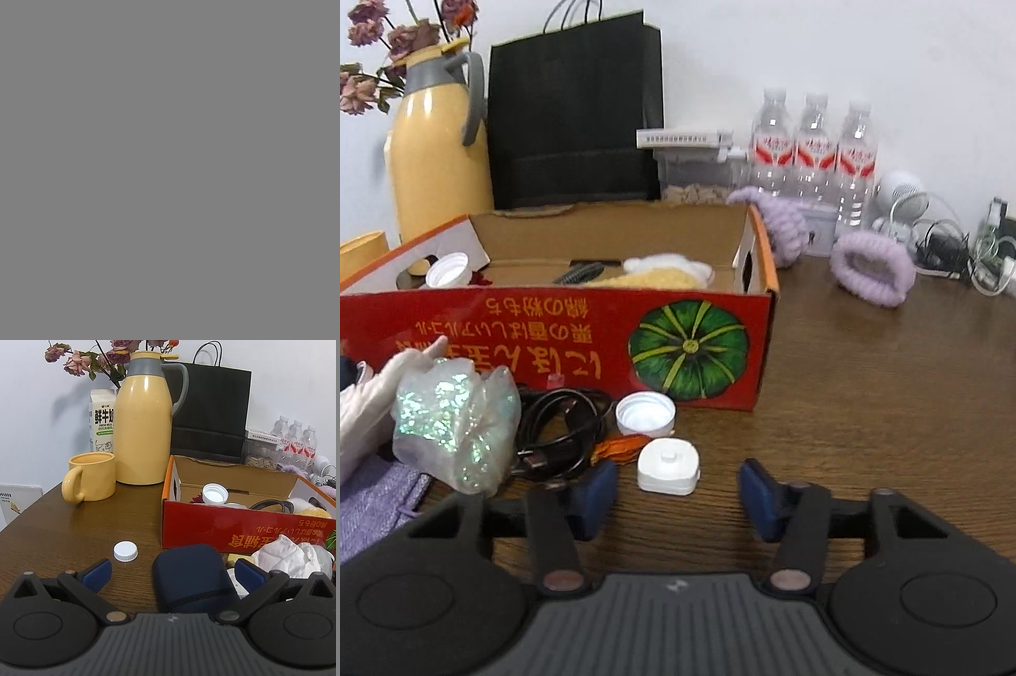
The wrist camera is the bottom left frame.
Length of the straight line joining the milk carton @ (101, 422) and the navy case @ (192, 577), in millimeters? 455 millimeters
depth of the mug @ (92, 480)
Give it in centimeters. 33.1 centimeters
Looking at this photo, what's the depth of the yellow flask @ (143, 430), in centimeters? 37.4 centimeters
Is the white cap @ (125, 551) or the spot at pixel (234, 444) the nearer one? the white cap @ (125, 551)
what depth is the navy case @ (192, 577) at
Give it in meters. 0.165 meters
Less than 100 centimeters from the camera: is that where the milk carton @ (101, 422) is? yep
